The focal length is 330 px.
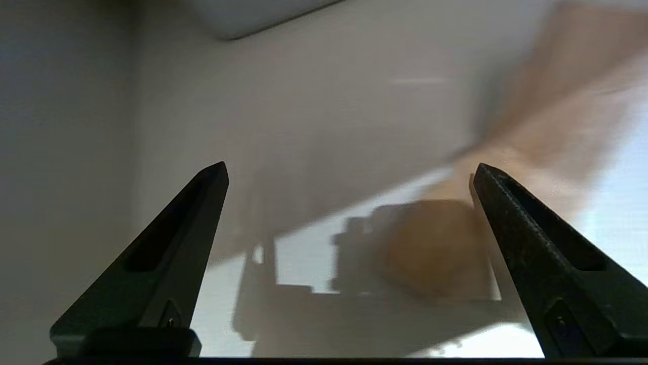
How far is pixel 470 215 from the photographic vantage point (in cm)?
15.3

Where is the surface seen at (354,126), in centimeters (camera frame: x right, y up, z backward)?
(1.8, 3.4, -19.7)

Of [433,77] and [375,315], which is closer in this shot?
[375,315]

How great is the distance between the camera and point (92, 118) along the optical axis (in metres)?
0.268

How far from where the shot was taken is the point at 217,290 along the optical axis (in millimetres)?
173

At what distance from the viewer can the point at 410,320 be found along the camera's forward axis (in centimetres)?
14.3

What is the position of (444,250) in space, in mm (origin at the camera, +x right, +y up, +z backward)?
(55, -29, -149)

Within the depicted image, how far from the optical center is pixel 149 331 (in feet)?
0.204

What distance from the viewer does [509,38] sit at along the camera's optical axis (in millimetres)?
195

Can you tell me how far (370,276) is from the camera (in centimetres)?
15.5

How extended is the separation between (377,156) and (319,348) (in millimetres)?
101

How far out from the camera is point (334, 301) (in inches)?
6.09

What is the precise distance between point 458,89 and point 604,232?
0.326 feet

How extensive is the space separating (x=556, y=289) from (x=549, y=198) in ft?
0.278

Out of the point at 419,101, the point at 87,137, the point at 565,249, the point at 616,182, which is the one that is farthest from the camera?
the point at 87,137

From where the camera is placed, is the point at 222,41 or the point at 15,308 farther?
the point at 222,41

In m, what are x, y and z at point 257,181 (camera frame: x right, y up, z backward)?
(-0.039, 0.002, -0.198)

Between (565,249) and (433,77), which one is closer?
(565,249)

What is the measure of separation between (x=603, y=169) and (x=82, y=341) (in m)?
0.193

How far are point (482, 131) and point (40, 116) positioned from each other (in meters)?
0.276

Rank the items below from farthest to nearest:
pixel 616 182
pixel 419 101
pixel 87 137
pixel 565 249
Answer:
pixel 87 137, pixel 419 101, pixel 616 182, pixel 565 249

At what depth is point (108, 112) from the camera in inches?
10.72

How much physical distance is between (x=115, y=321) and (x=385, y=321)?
111 millimetres
